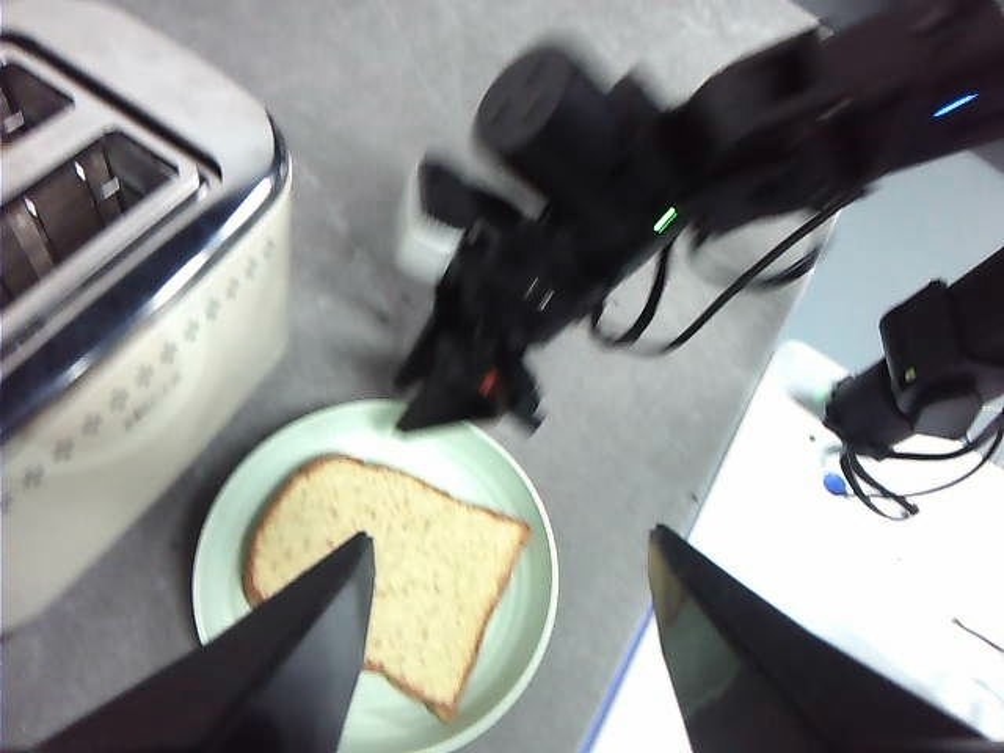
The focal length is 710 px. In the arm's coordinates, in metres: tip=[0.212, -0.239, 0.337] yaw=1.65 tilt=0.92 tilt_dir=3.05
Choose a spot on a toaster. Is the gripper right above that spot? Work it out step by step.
Toaster: at (145, 187)
Going straight down, the gripper lands at: (392, 728)
Gap right in the image ≈ -0.136 m
Gap up in the image ≈ 0.195 m
Image right, in the arm's axes = (cos(yaw), sin(yaw)) = (cos(1.65), sin(1.65)) = (-0.079, 0.997)
Image up, in the arm's axes = (-sin(yaw), cos(yaw)) = (-0.997, -0.079)
Move = gap right · image right + gap up · image up = -0.136 · (-0.079, 0.997) + 0.195 · (-0.997, -0.079) = (-0.184, -0.151) m
New position = tip + move = (0.212, -0.239) + (-0.184, -0.151) = (0.028, -0.390) m
Distance to move = √((-0.184)² + (-0.151)²) = 0.238 m
Lined up (within 0.02 m)? 0.238 ≥ 0.02, so no
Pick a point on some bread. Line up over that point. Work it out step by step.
Bread: at (447, 552)
Going straight down, the gripper lands at: (392, 728)
Gap right in the image ≈ 0.025 m
Gap up in the image ≈ 0.095 m
Image right, in the arm's axes = (cos(yaw), sin(yaw)) = (cos(1.65), sin(1.65)) = (-0.079, 0.997)
Image up, in the arm's axes = (-sin(yaw), cos(yaw)) = (-0.997, -0.079)
Move = gap right · image right + gap up · image up = 0.025 · (-0.079, 0.997) + 0.095 · (-0.997, -0.079) = (-0.097, 0.017) m
New position = tip + move = (0.212, -0.239) + (-0.097, 0.017) = (0.115, -0.222) m
Distance to move = √((-0.097)² + 0.017²) = 0.098 m
Lined up already (within 0.02 m)? 0.098 ≥ 0.02, so no
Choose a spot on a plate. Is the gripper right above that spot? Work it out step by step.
Plate: at (458, 458)
Going straight down, the gripper lands at: (392, 728)
Gap right in the image ≈ 0.029 m
Gap up in the image ≈ 0.158 m
Image right, in the arm's axes = (cos(yaw), sin(yaw)) = (cos(1.65), sin(1.65)) = (-0.079, 0.997)
Image up, in the arm's axes = (-sin(yaw), cos(yaw)) = (-0.997, -0.079)
Move = gap right · image right + gap up · image up = 0.029 · (-0.079, 0.997) + 0.158 · (-0.997, -0.079) = (-0.160, 0.016) m
New position = tip + move = (0.212, -0.239) + (-0.160, 0.016) = (0.052, -0.223) m
Distance to move = √((-0.160)² + 0.016²) = 0.161 m
Lined up (within 0.02 m)? 0.161 ≥ 0.02, so no
